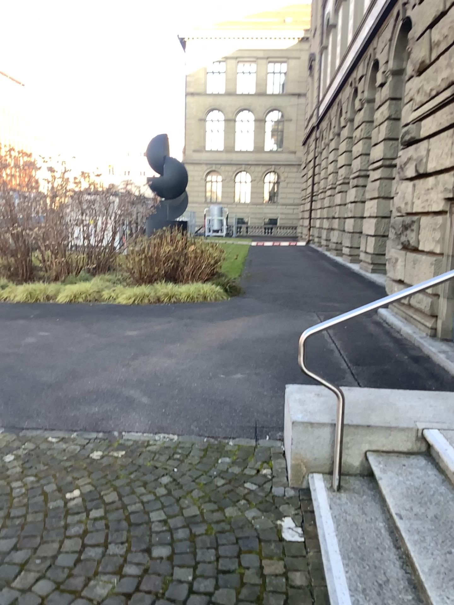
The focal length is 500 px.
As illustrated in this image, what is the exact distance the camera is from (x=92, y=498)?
293 cm

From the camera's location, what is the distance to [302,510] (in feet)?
9.28

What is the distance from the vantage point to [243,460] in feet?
11.2

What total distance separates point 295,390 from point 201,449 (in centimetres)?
83

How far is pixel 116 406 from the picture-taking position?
438 centimetres

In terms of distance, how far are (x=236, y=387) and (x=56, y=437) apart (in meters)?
1.76

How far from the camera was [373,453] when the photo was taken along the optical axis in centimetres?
294

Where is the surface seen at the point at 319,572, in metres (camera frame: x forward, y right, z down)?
(2.33, 0.43, 1.29)

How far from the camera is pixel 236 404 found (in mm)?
4473

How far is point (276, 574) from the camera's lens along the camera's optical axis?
2311 mm

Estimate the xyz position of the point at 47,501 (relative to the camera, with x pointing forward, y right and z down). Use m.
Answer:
(2.90, -1.04, 1.19)

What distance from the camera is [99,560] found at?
238 cm

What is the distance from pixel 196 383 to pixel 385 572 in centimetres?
296

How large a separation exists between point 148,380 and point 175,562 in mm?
2682

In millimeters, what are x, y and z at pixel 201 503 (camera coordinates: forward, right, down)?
(2881, -144, 1196)

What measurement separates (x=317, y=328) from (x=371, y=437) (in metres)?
0.81

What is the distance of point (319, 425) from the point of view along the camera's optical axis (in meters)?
3.01
